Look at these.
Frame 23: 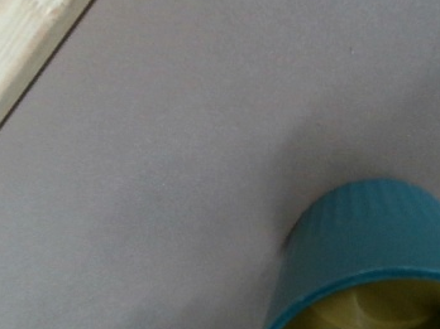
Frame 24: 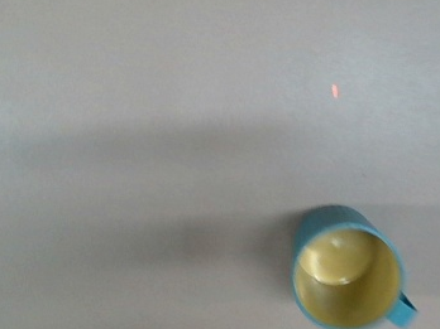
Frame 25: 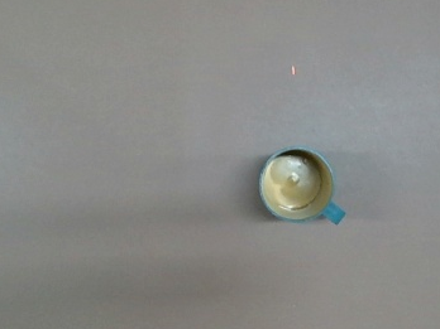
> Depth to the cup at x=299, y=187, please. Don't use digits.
sixty-one centimetres
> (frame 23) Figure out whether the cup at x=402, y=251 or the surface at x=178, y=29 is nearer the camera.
the cup at x=402, y=251
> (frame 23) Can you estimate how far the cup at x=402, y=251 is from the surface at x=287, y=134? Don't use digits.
nine centimetres
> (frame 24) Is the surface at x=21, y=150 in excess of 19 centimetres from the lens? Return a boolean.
true
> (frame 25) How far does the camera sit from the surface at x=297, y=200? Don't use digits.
sixty-one centimetres
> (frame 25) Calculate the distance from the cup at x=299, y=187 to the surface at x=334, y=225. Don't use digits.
seven centimetres
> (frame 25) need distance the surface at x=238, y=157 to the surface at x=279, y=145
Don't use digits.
five centimetres
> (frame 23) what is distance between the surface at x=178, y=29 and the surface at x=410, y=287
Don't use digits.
fourteen centimetres
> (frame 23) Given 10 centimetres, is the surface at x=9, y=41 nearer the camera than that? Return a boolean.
false
